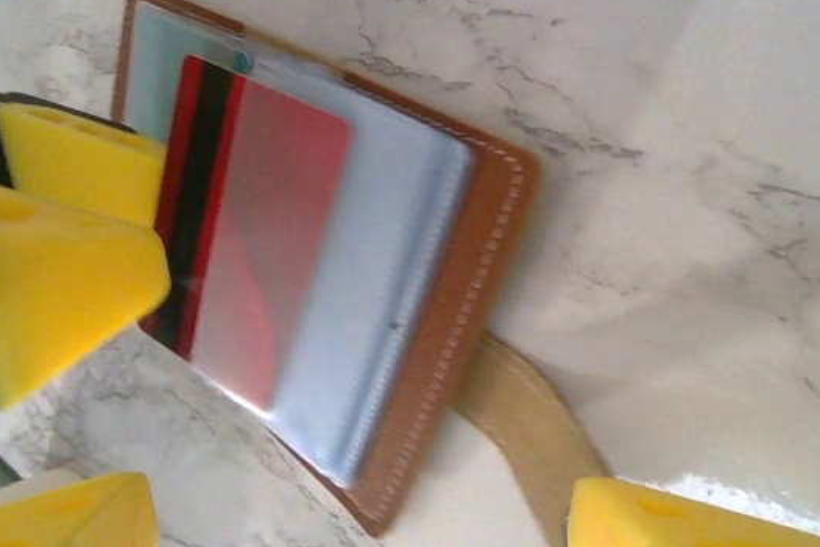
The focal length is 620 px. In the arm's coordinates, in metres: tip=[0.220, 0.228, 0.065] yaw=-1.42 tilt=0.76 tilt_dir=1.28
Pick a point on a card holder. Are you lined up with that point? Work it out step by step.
Card holder: pixel (491, 186)
Where the gripper would land if lowered vertically: (523, 413)
Error right in the image ≈ -0.006 m
Error up in the image ≈ 0.049 m
Image right, in the arm's axes = (cos(yaw), sin(yaw)) = (cos(-1.42), sin(-1.42)) = (0.150, -0.989)
Image up, in the arm's axes = (-sin(yaw), cos(yaw)) = (0.989, 0.150)
Move = error right * image right + error up * image up = -0.006 * (0.150, -0.989) + 0.049 * (0.989, 0.150) = (0.048, 0.013) m
Goal = tip + move = (0.220, 0.228) + (0.048, 0.013) = (0.268, 0.241) m
Length of the move = sqrt(0.048^2 + 0.013^2) = 0.050 m
Lined up (within 0.02 m)? 0.050 >= 0.02, so no
